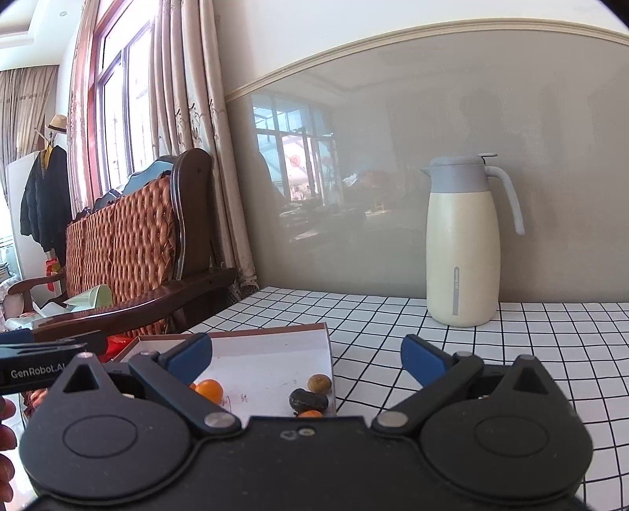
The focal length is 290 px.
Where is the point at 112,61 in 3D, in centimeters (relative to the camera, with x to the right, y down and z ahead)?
(-129.7, -135.5, 123.6)

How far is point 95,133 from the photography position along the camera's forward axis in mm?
1506

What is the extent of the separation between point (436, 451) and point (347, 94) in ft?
2.152

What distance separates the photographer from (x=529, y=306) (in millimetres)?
429

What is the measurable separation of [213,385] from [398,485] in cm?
33.7

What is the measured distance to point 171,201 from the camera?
689 mm

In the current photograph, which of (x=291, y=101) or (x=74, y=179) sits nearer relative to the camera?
(x=291, y=101)

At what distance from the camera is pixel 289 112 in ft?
2.100

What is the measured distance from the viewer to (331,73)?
554mm

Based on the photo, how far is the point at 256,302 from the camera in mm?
675

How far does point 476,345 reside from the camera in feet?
1.216

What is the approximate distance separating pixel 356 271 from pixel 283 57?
57.3 centimetres

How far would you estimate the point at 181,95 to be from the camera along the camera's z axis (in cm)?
70.8

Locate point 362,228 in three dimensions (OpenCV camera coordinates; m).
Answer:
(0.117, -0.084, 0.628)

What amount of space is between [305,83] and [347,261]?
1.427 ft

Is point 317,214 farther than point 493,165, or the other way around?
point 317,214

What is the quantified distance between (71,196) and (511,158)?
7.682ft

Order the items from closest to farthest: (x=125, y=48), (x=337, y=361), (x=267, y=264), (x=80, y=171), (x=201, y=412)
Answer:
(x=201, y=412) → (x=337, y=361) → (x=267, y=264) → (x=125, y=48) → (x=80, y=171)

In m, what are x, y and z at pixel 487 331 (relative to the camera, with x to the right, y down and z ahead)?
(0.284, 0.102, 0.398)

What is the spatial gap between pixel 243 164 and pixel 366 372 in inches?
24.73

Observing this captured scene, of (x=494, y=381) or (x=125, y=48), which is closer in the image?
(x=494, y=381)

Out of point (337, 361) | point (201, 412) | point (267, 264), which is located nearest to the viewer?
point (201, 412)

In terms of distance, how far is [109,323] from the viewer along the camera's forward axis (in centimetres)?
46.3
